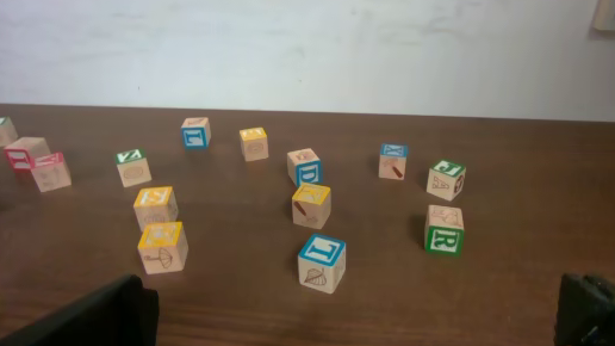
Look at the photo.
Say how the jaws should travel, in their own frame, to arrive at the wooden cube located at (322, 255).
0.012m left; 0.126m down; 0.173m forward
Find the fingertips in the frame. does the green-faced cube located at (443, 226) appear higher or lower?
higher
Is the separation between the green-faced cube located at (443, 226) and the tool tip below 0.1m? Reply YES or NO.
NO
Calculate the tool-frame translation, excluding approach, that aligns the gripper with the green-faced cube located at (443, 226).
0.093m right; 0.125m down
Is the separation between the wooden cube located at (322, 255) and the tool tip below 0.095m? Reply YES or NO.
NO
